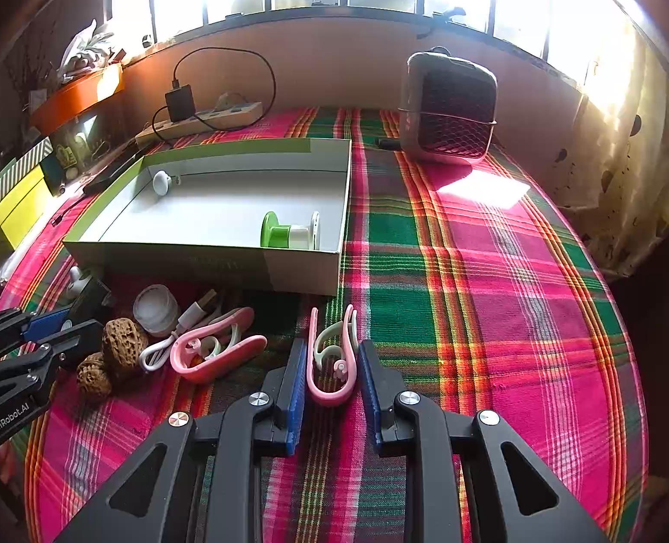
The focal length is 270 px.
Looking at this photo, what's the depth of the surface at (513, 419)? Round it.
Around 0.10 metres.
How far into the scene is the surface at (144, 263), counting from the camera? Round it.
Around 0.14 metres.
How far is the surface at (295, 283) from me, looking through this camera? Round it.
Around 0.14 metres.
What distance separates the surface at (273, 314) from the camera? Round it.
Around 0.14 metres.
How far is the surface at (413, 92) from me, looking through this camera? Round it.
Around 0.22 metres.
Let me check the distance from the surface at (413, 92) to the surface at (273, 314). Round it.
Around 0.25 metres.
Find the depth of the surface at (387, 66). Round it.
Around 0.37 metres.
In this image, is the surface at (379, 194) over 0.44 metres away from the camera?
No.
